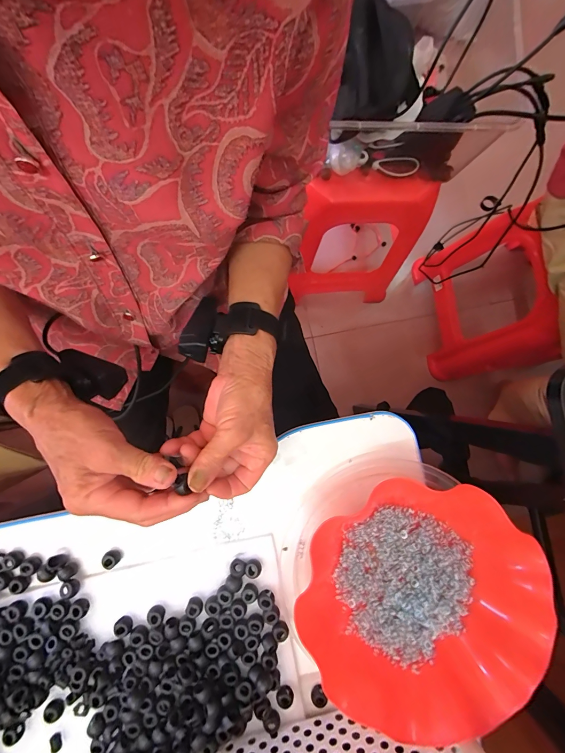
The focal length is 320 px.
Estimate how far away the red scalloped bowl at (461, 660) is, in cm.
30.6
